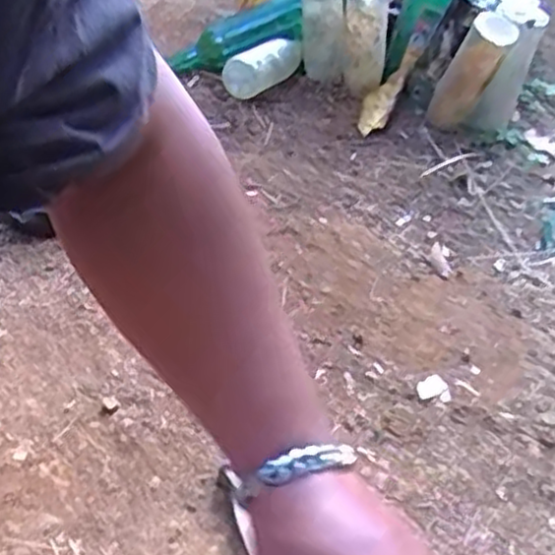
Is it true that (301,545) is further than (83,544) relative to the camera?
No

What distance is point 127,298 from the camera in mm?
409

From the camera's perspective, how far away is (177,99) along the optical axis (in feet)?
1.186

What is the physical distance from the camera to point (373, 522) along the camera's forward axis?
0.382 metres

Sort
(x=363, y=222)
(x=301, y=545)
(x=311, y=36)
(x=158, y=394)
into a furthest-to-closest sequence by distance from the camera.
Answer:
1. (x=311, y=36)
2. (x=363, y=222)
3. (x=158, y=394)
4. (x=301, y=545)

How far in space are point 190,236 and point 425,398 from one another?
38.4 cm

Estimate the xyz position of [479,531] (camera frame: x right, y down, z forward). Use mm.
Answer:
(154, 194, 595)

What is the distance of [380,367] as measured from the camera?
0.725 meters

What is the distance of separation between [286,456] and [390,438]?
279mm

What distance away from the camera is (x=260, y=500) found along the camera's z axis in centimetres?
38.9

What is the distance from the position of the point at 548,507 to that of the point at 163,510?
0.303m

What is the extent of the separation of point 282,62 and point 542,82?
48.7cm

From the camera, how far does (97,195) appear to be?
0.389 m

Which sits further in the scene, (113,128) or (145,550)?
(145,550)

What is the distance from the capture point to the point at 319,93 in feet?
3.755

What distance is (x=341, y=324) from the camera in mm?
766

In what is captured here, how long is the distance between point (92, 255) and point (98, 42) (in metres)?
0.153

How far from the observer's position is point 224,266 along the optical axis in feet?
1.265

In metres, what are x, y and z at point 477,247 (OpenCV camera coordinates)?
(0.235, -0.036, 0.908)

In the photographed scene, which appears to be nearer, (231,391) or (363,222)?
(231,391)

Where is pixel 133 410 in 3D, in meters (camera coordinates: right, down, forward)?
(-0.124, 0.114, 0.647)

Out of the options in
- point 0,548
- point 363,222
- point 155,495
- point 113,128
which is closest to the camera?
point 113,128

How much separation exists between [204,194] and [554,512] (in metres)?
0.418
